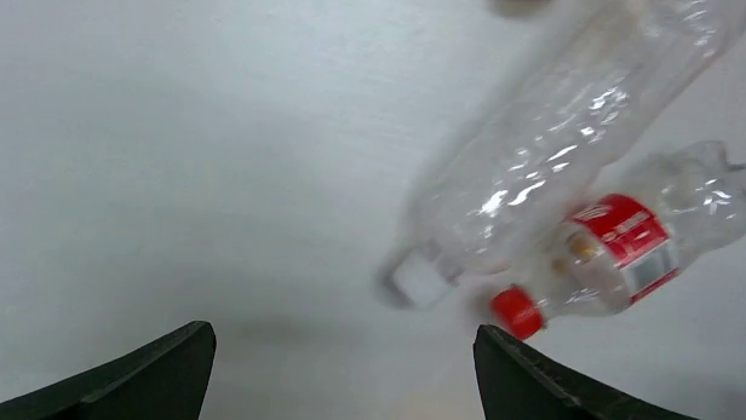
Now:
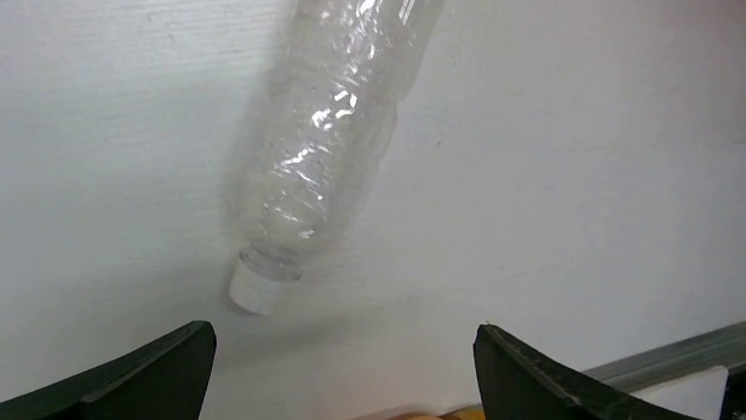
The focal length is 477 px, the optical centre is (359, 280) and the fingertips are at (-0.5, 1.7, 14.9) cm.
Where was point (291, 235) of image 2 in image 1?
[466, 247]
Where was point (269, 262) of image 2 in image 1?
[441, 261]
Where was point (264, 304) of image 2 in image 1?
[422, 296]
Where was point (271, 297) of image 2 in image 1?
[433, 292]
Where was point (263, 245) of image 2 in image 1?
[440, 246]
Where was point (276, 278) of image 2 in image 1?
[443, 278]
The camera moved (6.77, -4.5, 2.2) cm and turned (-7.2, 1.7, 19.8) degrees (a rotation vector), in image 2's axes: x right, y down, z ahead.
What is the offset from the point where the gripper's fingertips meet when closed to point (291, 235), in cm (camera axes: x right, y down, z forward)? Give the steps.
Same point in image 1: (466, 247)
Lens distortion: small
With the camera's turn undone = (466, 247) rotated by (7.2, -1.7, -19.8) degrees = (426, 155)
Parallax in x = 426 - 291 = 135 px
Pixels from centre = 426 - 359 = 67 px
Depth = (focal length * move right - pixels from centre * move ahead) / parallax = (477 * 6.77 - 67 * 2.2) / 135 = (3229.29 - 147.4) / 135 = 3081.89 / 135 = 22.8 cm
Right of the camera = (x - centre x) * depth / focal length = (291 - 359) * 22.8 / 477 = -3.3 cm
Down from the camera = (y - centre y) * depth / focal length = (235 - 280) * 22.8 / 477 = -2.2 cm
From the fingertips = (right, down, depth) - fingertips = (-3.3, -2.2, 22.8) - (-0.5, 1.7, 14.9) = (-2.8, -3.9, 7.9) cm
Is that point where the fingertips would close? no
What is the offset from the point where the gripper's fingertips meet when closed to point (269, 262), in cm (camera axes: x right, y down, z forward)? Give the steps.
Same point in image 1: (441, 261)
Lens distortion: small
With the camera's turn undone = (441, 261) rotated by (7.2, -1.7, -19.8) degrees = (406, 177)
Parallax in x = 406 - 269 = 137 px
Pixels from centre = 406 - 359 = 47 px
Depth = (focal length * move right - pixels from centre * move ahead) / parallax = (477 * 6.77 - 47 * 2.2) / 137 = (3229.29 - 103.4) / 137 = 3125.89 / 137 = 22.8 cm
Right of the camera = (x - centre x) * depth / focal length = (269 - 359) * 22.8 / 477 = -4.3 cm
Down from the camera = (y - centre y) * depth / focal length = (262 - 280) * 22.8 / 477 = -0.9 cm
From the fingertips = (right, down, depth) - fingertips = (-4.3, -0.9, 22.8) - (-0.5, 1.7, 14.9) = (-3.8, -2.6, 7.9) cm
Is that point where the fingertips would close? no
